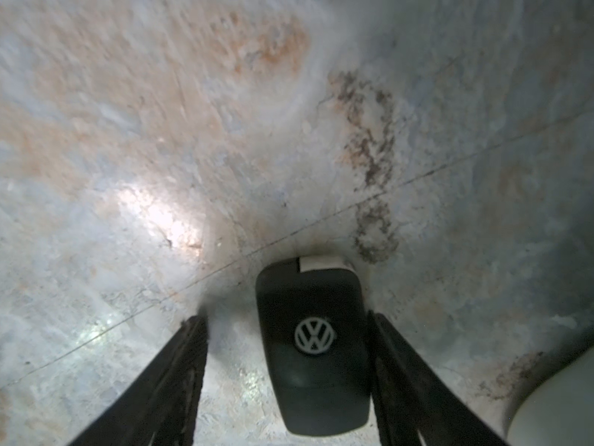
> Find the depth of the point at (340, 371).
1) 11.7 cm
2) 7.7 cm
2
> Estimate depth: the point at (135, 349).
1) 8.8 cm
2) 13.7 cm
1
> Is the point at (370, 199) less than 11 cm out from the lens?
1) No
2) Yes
2
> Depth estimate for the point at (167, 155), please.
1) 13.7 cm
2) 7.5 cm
2
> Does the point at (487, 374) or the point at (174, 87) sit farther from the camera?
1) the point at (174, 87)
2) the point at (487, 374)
2
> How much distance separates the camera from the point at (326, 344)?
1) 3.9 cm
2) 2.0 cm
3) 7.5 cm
3
